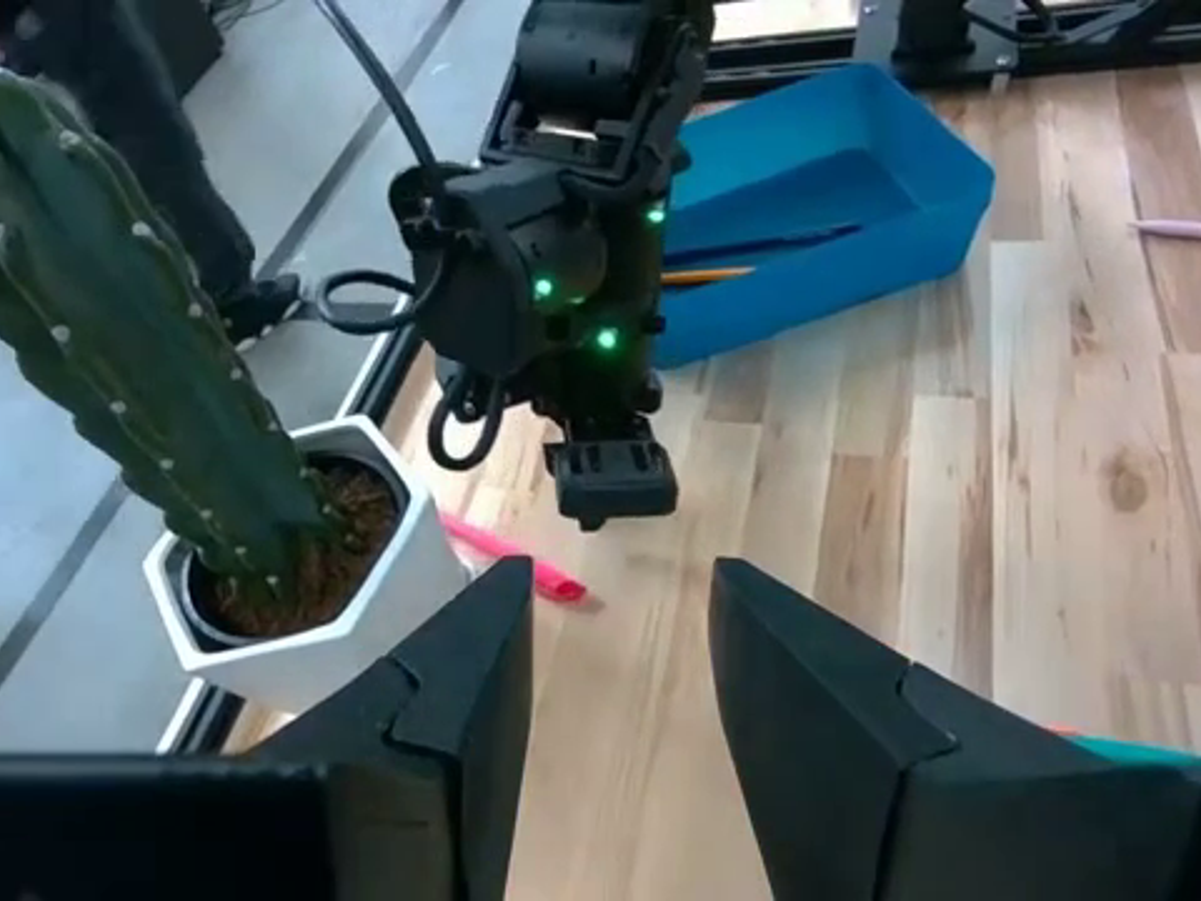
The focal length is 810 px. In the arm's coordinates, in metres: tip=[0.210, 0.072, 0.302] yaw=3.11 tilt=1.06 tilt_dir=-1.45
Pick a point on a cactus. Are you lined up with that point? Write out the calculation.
Cactus: at (83, 329)
Spot straight below the gripper: below the image
Offset right in the image ~ -0.168 m
Offset up in the image ~ 0.131 m
Image right, in the arm's axes = (cos(yaw), sin(yaw)) = (cos(3.11), sin(3.11)) = (-1.000, 0.032)
Image up, in the arm's axes = (-sin(yaw), cos(yaw)) = (-0.032, -1.000)
Move = offset right * image right + offset up * image up = -0.168 * (-1.000, 0.032) + 0.131 * (-0.032, -1.000) = (0.164, -0.136) m
Target = tip + move = (0.210, 0.072) + (0.164, -0.136) = (0.374, -0.064) m
Distance to move = sqrt(0.164**2 + (-0.136)**2) = 0.213 m
Lined up (within 0.02 m)? 0.213 >= 0.02, so no
